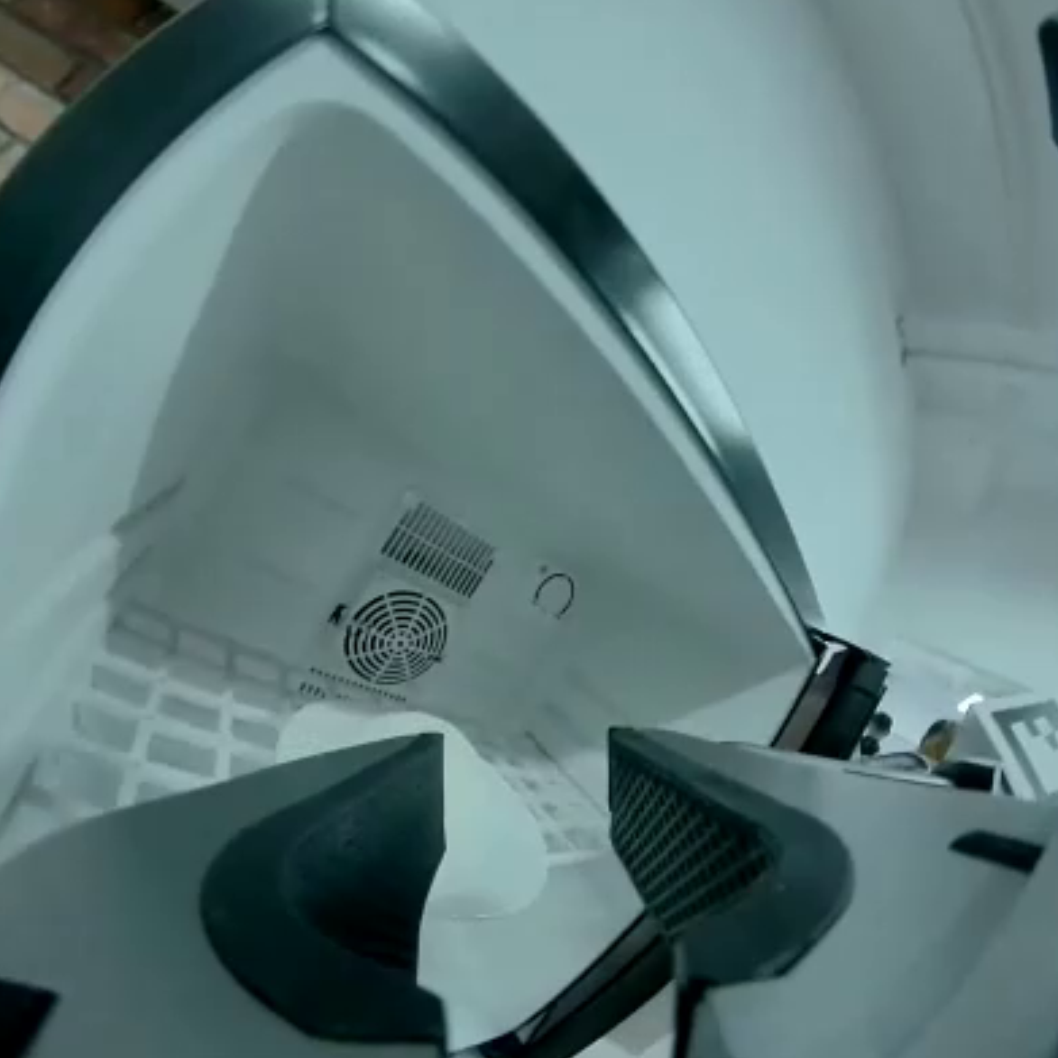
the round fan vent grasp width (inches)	3.2
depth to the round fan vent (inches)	11.3
